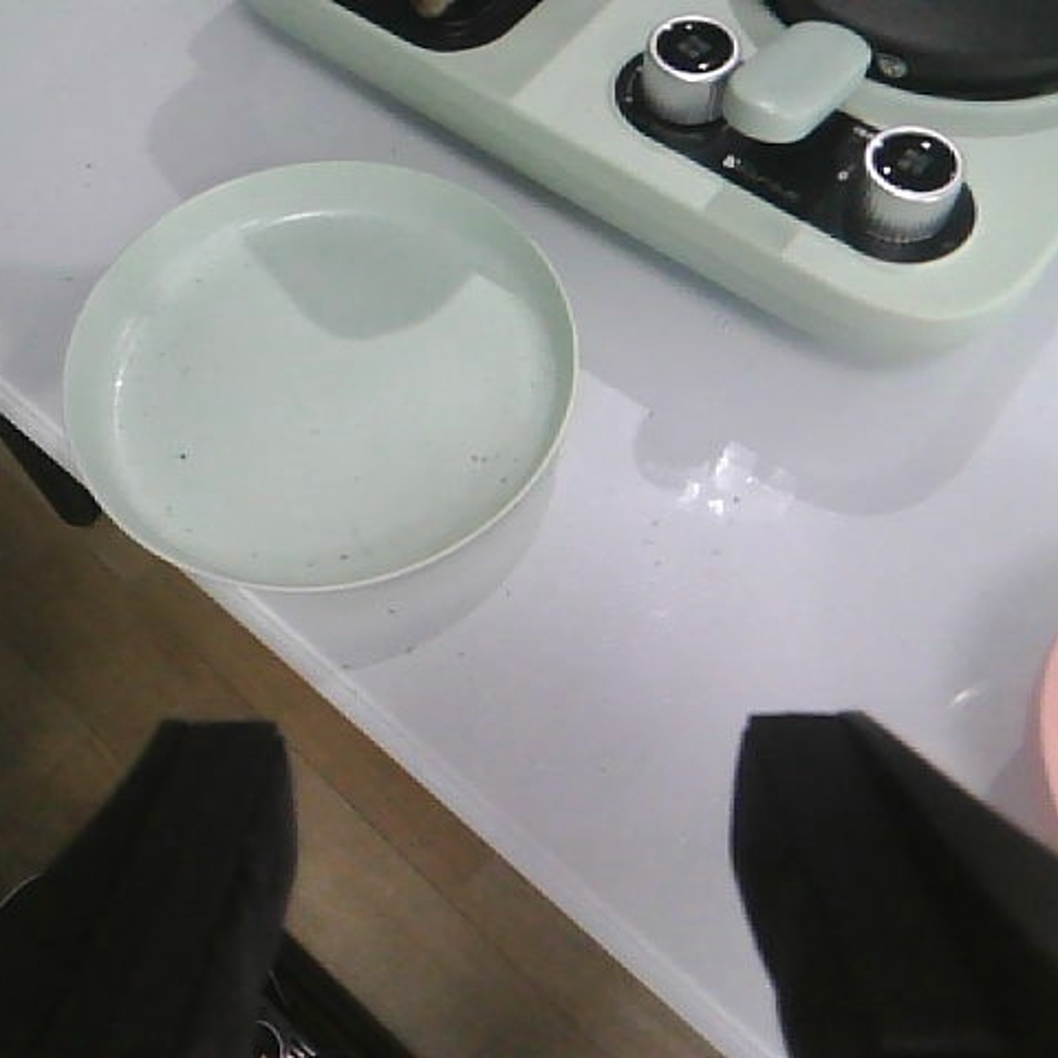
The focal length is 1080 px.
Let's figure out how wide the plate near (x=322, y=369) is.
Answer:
18.5cm
